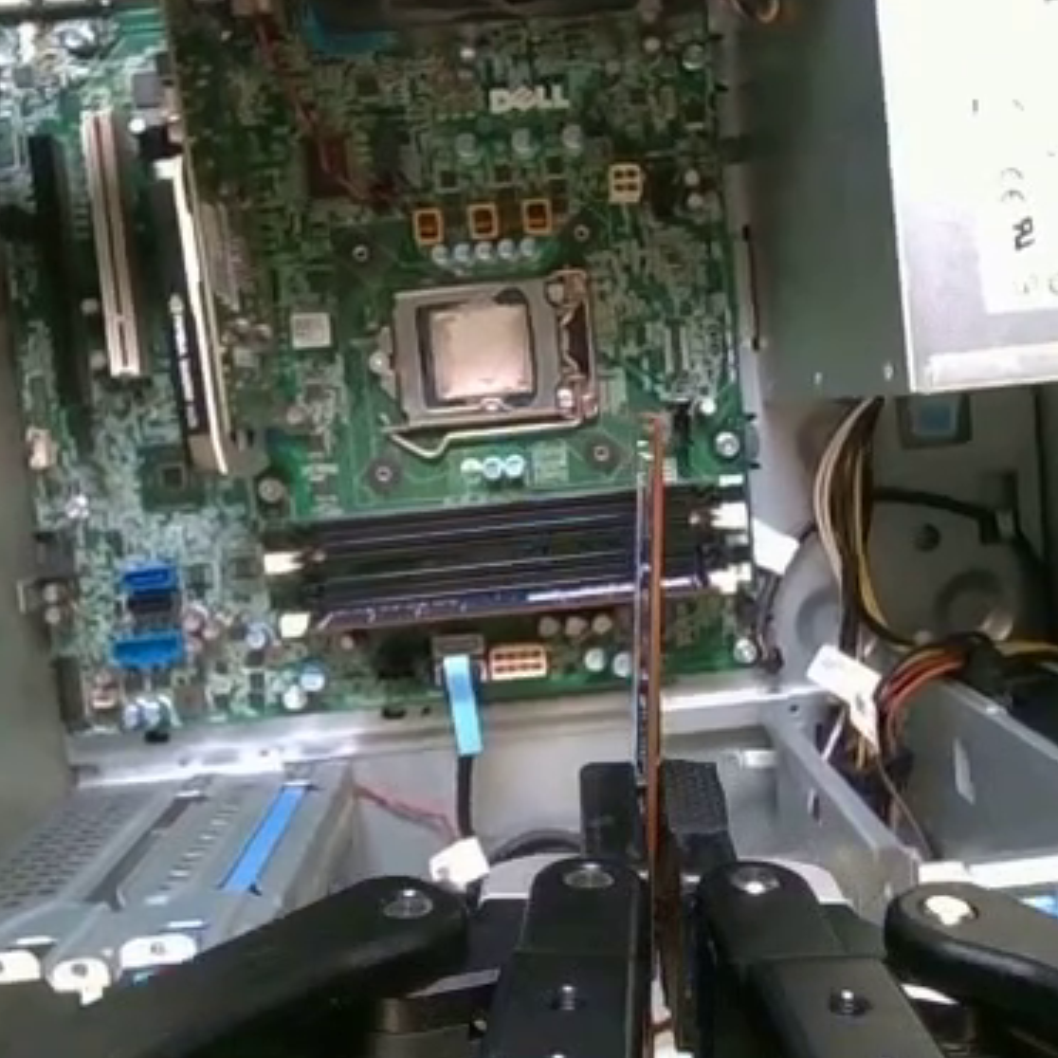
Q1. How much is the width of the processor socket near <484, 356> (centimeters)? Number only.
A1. 5.1

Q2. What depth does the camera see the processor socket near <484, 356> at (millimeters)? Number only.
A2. 380

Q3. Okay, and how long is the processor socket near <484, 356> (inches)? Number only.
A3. 2.8

